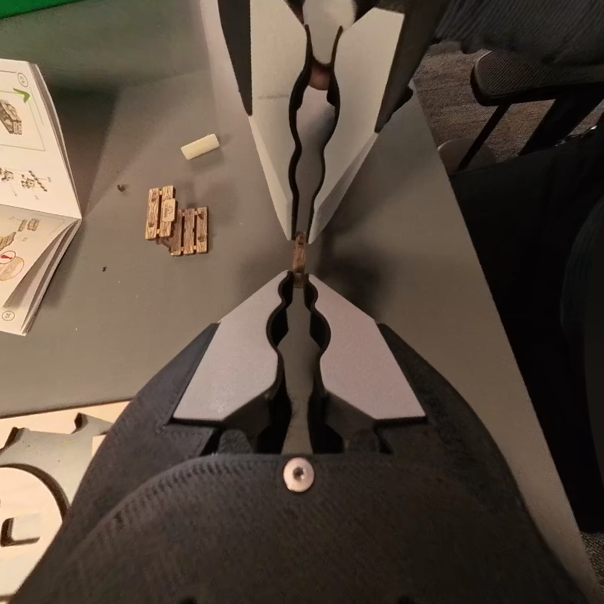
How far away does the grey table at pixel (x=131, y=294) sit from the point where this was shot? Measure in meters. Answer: 0.171 m.
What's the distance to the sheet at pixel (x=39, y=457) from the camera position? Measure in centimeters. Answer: Somewhere near 14.7 cm.
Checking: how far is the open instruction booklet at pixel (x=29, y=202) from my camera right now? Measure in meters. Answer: It's about 0.189 m away.
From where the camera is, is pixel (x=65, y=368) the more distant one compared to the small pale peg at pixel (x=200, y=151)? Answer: No
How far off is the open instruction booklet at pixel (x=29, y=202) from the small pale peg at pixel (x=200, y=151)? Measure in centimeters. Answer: approx 13.2 cm
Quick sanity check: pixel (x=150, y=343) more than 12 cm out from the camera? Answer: Yes
